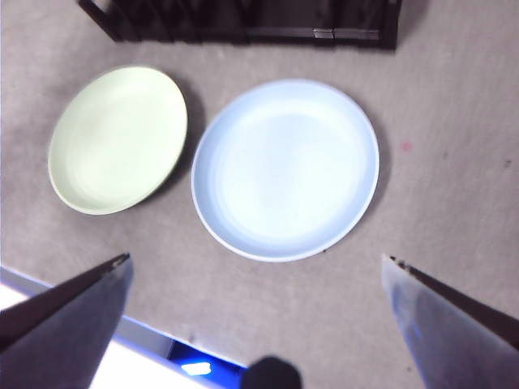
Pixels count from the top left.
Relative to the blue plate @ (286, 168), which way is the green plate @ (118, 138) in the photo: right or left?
left
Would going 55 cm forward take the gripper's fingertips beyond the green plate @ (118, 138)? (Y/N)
Y.
